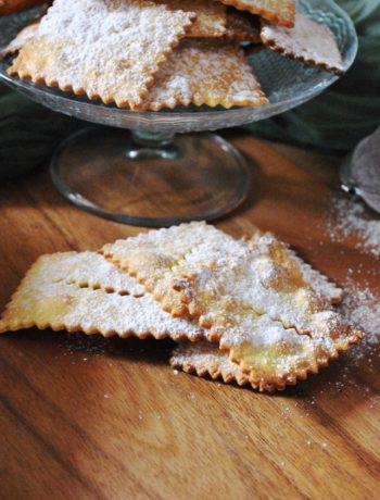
**Report the depth value at the cake stand base. [mm]**
660

**What's the straight distance from point (x=87, y=315) over to the cake stand base located at (x=151, y=175) (mm)?**
151

**Distance of point (x=230, y=105) relative to point (x=129, y=314) (mm)?**
116

**Depth to point (x=129, y=314), please. [mm]**
532

**What's the depth of point (x=181, y=275) in this frame (mm)?**
536

**So how far away from us is point (x=87, y=315) in this picture (mm)?**
531

**Report the depth value at point (x=230, y=105). [mm]**
561

